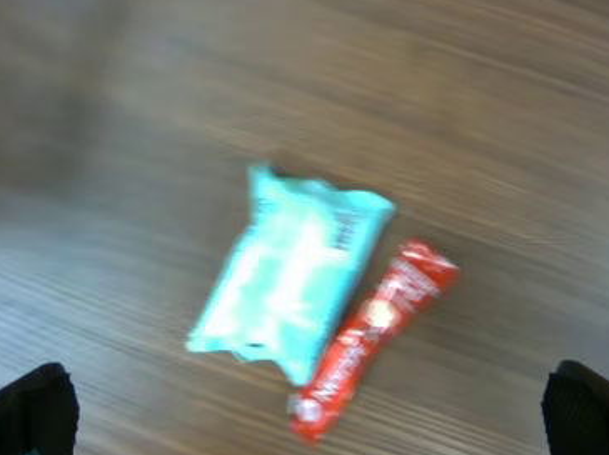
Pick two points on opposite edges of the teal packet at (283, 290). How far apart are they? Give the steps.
Actual size ≈ 12.0 cm
Opposite edges: (259, 358), (324, 181)
Size in pixels = √((324 - 259)² + (358 - 181)²) = 189 px
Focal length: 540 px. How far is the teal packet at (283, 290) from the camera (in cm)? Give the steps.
Depth = focal length × actual size / size in pixels = 540 × 12.0 / 189 = 34.3 cm
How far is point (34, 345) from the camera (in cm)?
36.9
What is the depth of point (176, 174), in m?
0.344
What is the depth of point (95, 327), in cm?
36.5
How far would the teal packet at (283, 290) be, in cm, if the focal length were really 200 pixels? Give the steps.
Depth = focal length × actual size / size in pixels = 200 × 12.0 / 189 = 12.7 cm
